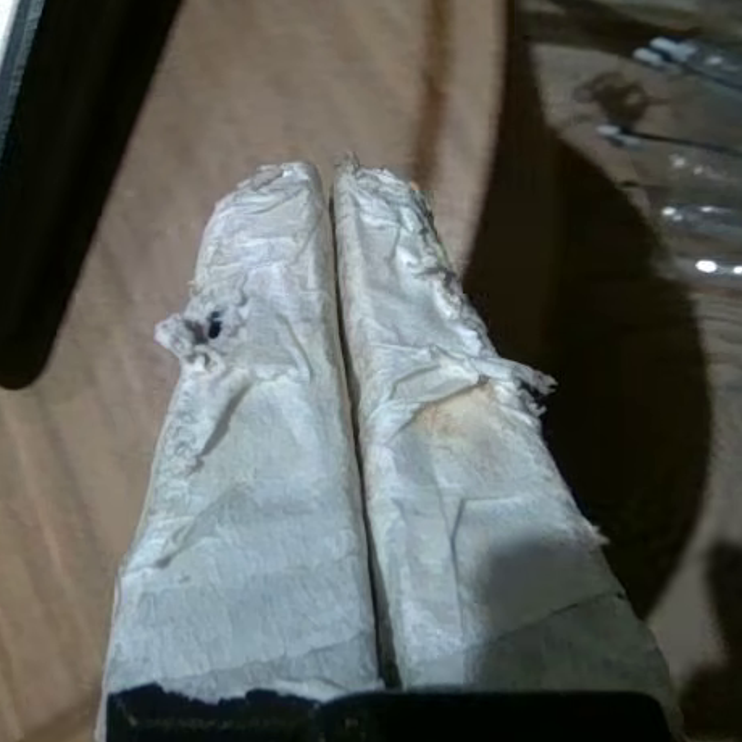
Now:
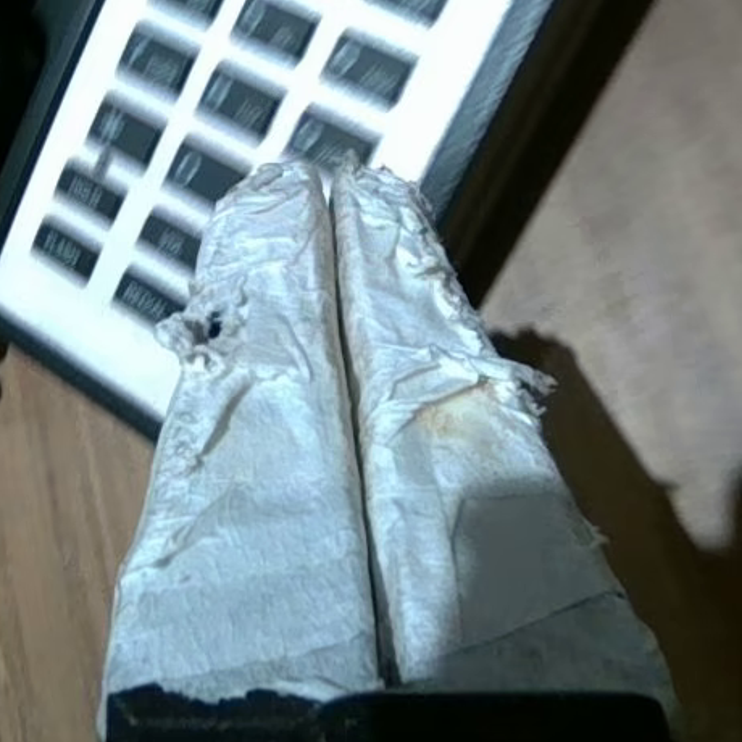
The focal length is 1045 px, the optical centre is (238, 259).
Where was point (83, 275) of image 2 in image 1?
out of view
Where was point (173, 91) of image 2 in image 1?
out of view
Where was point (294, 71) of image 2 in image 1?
out of view
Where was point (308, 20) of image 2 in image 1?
out of view
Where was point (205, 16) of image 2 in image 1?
out of view
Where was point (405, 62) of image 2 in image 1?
out of view
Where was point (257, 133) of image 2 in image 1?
out of view
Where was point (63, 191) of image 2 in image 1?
out of view
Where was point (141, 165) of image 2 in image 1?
out of view
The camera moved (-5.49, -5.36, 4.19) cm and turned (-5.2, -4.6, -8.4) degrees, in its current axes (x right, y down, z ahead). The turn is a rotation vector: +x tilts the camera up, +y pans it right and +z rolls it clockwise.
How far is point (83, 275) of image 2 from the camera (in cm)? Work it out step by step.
In image 1: out of view, so can't triangulate
Estimated depth ~ 20.3 cm
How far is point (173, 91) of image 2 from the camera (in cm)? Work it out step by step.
In image 1: out of view, so can't triangulate
Estimated depth ~ 19.5 cm
